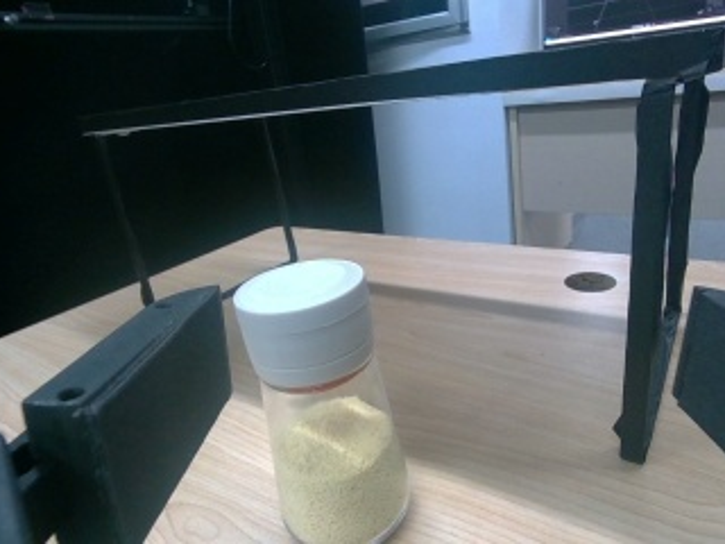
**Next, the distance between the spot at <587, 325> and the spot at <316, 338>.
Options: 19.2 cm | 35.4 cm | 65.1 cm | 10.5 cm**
35.4 cm

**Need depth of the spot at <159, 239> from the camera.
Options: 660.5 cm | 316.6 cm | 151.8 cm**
151.8 cm

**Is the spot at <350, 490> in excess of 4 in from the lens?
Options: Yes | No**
Yes

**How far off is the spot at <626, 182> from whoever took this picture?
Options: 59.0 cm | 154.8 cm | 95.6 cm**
154.8 cm

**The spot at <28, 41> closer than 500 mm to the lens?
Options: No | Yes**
No

